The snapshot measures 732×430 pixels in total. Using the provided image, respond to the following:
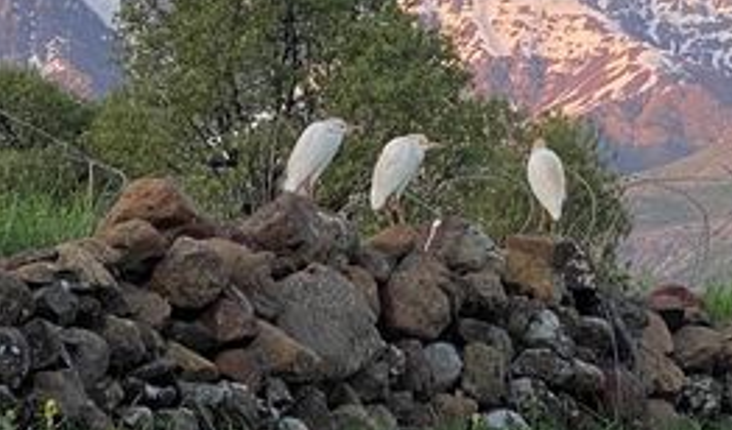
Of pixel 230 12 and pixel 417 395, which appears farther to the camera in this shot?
pixel 230 12

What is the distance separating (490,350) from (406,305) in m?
0.48

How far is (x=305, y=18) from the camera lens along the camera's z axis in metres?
40.8

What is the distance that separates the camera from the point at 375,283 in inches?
372

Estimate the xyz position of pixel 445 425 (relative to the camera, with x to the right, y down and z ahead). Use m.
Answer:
(0.34, 0.91, 9.07)

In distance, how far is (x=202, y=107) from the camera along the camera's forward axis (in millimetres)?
39292

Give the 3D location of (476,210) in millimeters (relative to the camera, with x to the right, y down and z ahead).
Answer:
(1300, -50, 24585)

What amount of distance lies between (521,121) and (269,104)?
6.47m

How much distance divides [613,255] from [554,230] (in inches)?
18.1

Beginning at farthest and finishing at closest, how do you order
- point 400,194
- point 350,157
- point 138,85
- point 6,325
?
point 138,85
point 350,157
point 400,194
point 6,325

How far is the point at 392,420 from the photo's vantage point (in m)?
8.84

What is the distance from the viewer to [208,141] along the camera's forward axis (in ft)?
126

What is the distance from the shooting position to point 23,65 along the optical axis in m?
46.2

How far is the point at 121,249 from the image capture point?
28.1 feet

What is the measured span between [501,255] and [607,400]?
0.90 meters

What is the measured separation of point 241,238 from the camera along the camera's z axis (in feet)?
30.0

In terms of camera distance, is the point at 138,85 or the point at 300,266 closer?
the point at 300,266

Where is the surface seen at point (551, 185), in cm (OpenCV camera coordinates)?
(98, -16, 1105)

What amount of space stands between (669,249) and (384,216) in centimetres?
397

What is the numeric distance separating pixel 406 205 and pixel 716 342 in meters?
2.47

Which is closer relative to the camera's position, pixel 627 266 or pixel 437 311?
pixel 437 311

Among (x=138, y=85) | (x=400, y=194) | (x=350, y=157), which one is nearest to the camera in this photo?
(x=400, y=194)

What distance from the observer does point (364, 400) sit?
8.98 meters
